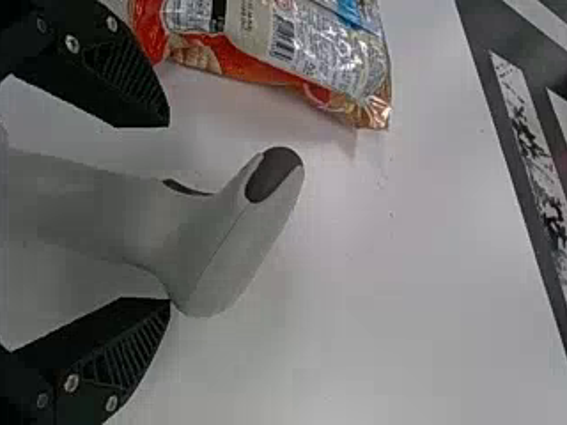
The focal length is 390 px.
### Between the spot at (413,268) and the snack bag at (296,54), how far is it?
Roughly 7.4 inches.

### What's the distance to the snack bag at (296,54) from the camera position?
Roughly 10.5 inches.

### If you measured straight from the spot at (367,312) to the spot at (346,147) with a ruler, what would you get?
Roughly 5.4 inches.

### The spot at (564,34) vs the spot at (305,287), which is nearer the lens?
The spot at (305,287).

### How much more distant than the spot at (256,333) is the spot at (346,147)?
Roughly 3.9 inches.

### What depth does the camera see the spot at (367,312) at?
Roughly 10.6 inches.

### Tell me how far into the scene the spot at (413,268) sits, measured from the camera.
Roughly 12.2 inches.

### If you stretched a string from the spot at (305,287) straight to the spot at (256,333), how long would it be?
Roughly 1.8 inches.

